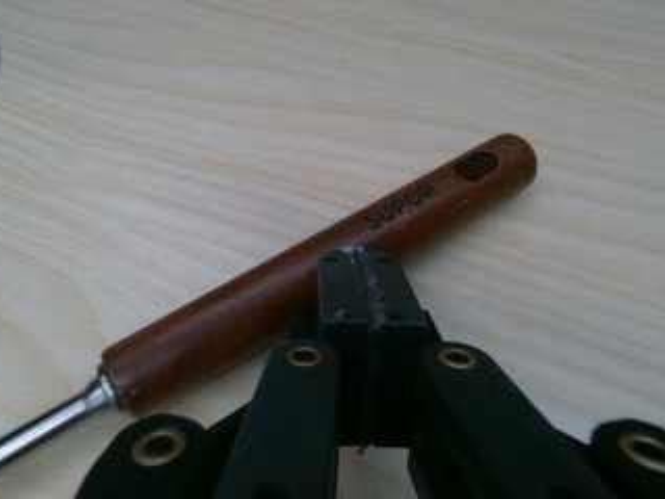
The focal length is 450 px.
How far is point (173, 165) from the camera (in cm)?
14.7
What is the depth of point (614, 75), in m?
0.164
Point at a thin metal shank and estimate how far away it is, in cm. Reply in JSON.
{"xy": [96, 400], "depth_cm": 10.0}
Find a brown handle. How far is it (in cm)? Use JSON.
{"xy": [227, 323], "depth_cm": 10.3}
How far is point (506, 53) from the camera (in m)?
0.174
